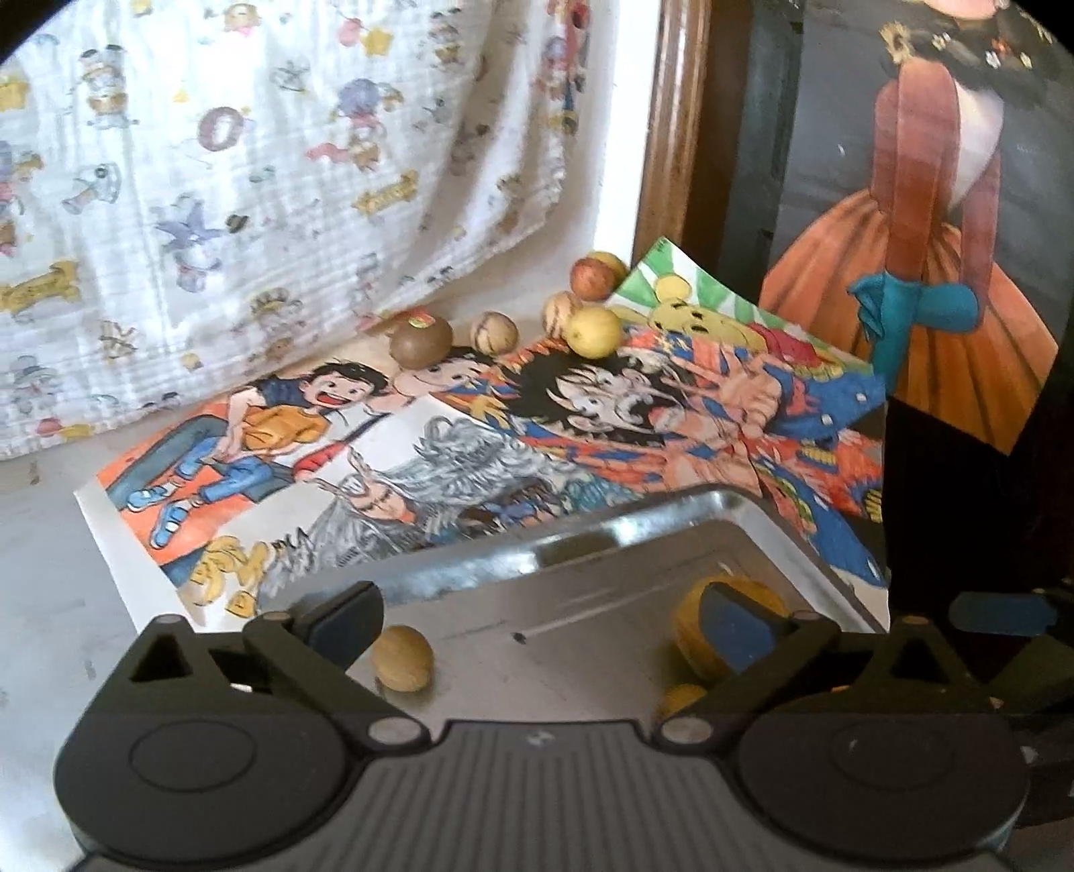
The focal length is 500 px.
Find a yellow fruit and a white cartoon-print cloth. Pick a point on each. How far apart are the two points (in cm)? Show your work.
Yellow fruit: pixel (595, 331), depth ≈ 48.8 cm
White cartoon-print cloth: pixel (225, 186), depth ≈ 26.5 cm
Offset in the image plane ≈ 29.1 cm
Depth offset = 48.8 - 26.5 = 22.3 cm
Distance = sqrt(offset in the image plane^2 + depth offset^2) = sqrt(29.1^2 + 22.3^2) = 36.7 cm
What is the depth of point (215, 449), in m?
0.325
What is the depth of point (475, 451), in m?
0.353
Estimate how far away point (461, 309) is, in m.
0.576
